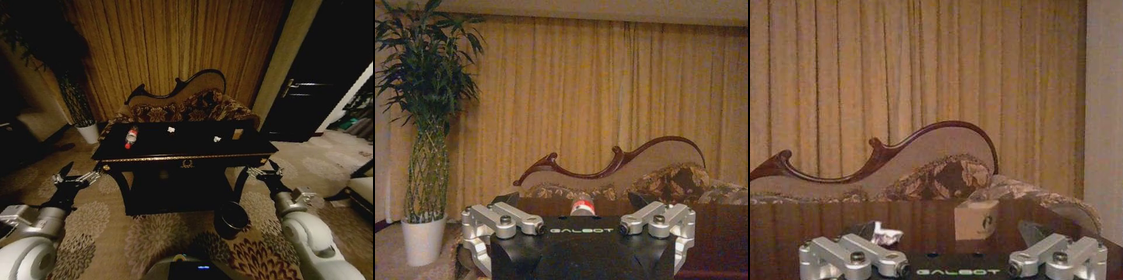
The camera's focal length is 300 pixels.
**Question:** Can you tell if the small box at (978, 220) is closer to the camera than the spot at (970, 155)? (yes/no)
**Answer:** Yes.

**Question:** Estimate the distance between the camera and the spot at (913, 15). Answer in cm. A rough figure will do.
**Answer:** Roughly 247 centimeters.

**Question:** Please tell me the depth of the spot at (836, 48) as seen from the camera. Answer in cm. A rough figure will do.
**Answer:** Roughly 239 centimeters.

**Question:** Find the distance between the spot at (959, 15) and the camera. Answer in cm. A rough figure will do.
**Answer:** Roughly 252 centimeters.

